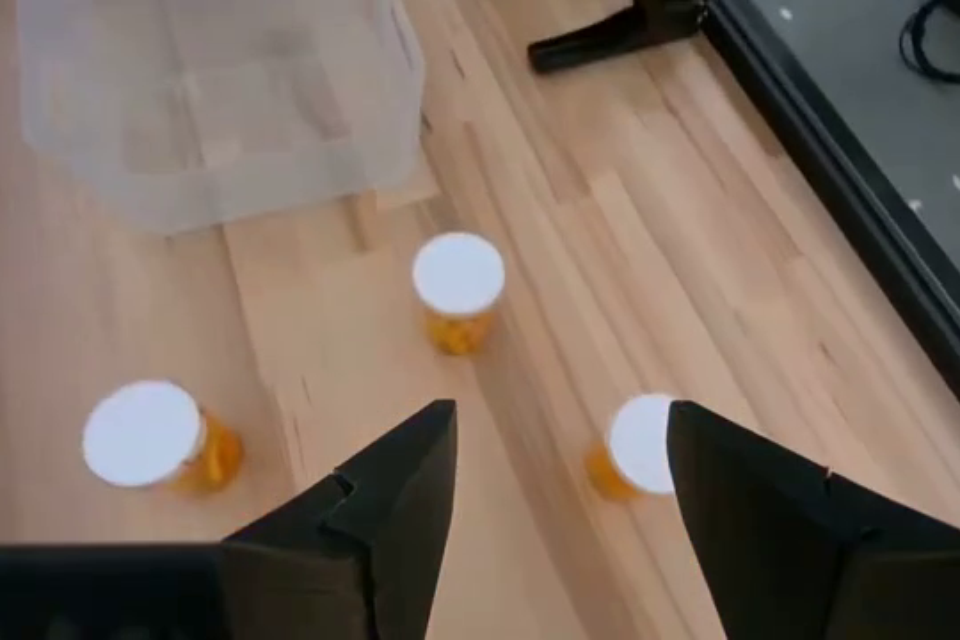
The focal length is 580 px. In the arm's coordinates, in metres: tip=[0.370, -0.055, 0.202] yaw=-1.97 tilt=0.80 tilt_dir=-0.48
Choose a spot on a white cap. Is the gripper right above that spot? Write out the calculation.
White cap: at (146, 429)
Going straight down, the gripper lands at: (502, 531)
Gap right in the image ≈ -0.153 m
Gap up in the image ≈ 0.032 m
Image right, in the arm's axes = (cos(yaw), sin(yaw)) = (cos(-1.97), sin(-1.97)) = (-0.389, -0.921)
Image up, in the arm's axes = (-sin(yaw), cos(yaw)) = (0.921, -0.389)
Move = gap right × image right + gap up × image up = -0.153 × (-0.389, -0.921) + 0.032 × (0.921, -0.389) = (0.089, 0.128) m
Goal = tip + move = (0.370, -0.055) + (0.089, 0.128) = (0.459, 0.073) m
Length of the move = √(0.089² + 0.128²) = 0.156 m
Lined up (within 0.02 m)? 0.156 ≥ 0.02, so no
